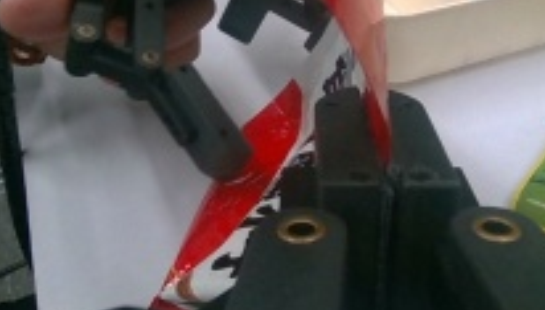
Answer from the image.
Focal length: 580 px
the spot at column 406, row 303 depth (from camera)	8.0 centimeters
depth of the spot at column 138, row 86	20.8 centimeters
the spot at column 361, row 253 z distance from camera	7.8 centimeters
